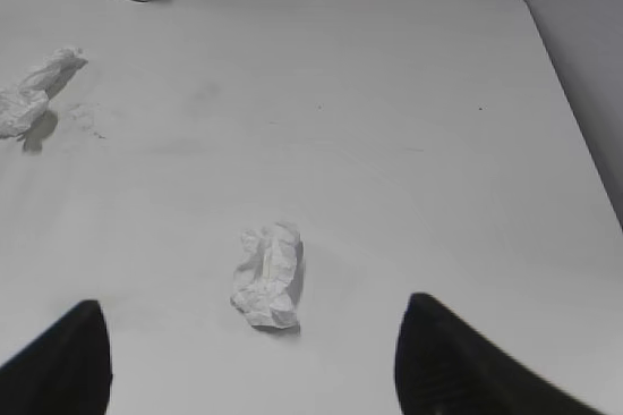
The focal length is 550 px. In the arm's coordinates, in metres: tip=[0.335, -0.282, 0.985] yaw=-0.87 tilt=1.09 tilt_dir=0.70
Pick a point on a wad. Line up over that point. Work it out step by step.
Wad: at (269, 274)
Where the gripper would land: below the image
Offset right in the image ~ 0.010 m
Offset up in the image ~ 0.150 m
Image right, in the arm's axes = (cos(yaw), sin(yaw)) = (cos(-0.87), sin(-0.87)) = (0.645, -0.764)
Image up, in the arm's axes = (-sin(yaw), cos(yaw)) = (0.764, 0.645)
Move = offset right * image right + offset up * image up = 0.010 * (0.645, -0.764) + 0.150 * (0.764, 0.645) = (0.121, 0.089) m
Target = tip + move = (0.335, -0.282) + (0.121, 0.089) = (0.456, -0.193) m
Length of the move = sqrt(0.121**2 + 0.089**2) = 0.150 m
Lined up before moving (within 0.02 m)? 0.150 >= 0.02, so no
